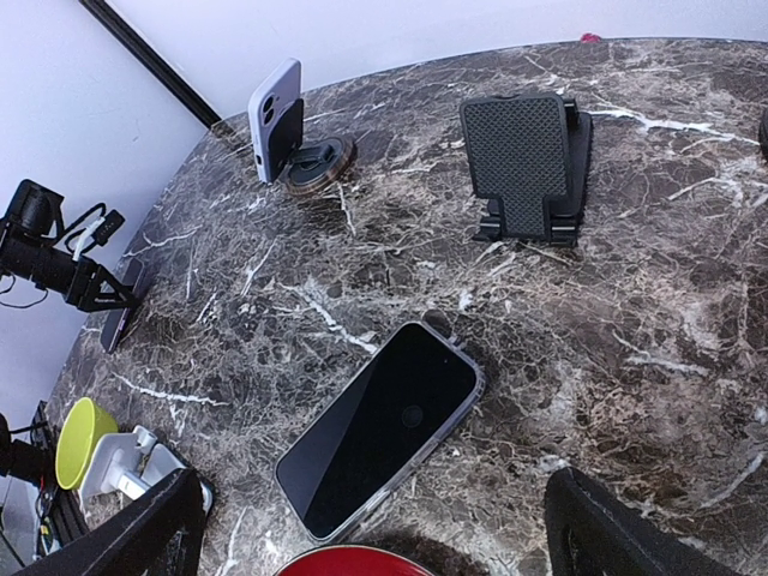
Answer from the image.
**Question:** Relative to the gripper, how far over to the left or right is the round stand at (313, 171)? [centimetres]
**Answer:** 7 centimetres to the left, more or less.

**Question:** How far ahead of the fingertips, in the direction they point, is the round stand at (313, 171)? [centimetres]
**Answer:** 39 centimetres ahead.

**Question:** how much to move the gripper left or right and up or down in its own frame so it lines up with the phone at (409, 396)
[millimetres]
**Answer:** The gripper should go 21 millimetres to the right and 75 millimetres down.

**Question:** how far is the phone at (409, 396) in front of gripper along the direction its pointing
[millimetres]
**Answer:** Approximately 128 millimetres.

